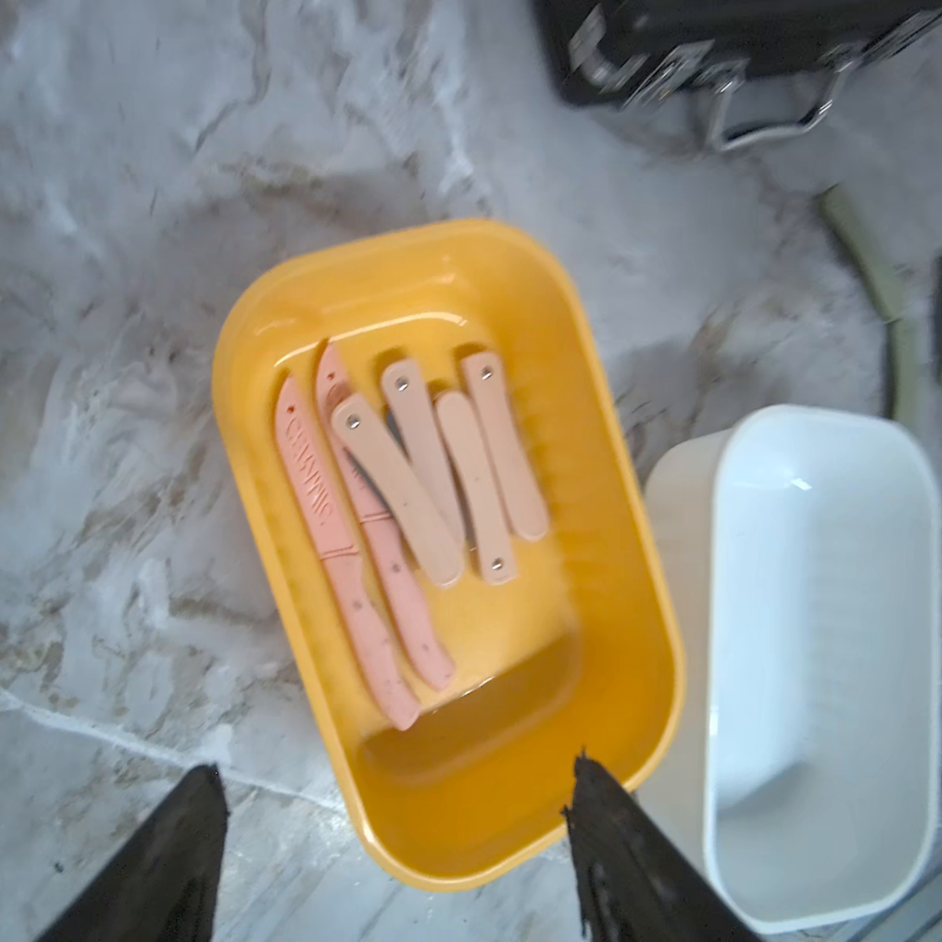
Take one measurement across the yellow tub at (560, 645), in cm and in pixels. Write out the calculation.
Actual size ≈ 24.4 cm
Opposite edges: (359, 241), (555, 841)
Apparent size = √((555 - 359)² + (841 - 241)²) = 631 px
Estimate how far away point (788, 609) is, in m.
0.350
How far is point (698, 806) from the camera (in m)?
0.247
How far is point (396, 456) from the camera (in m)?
0.263
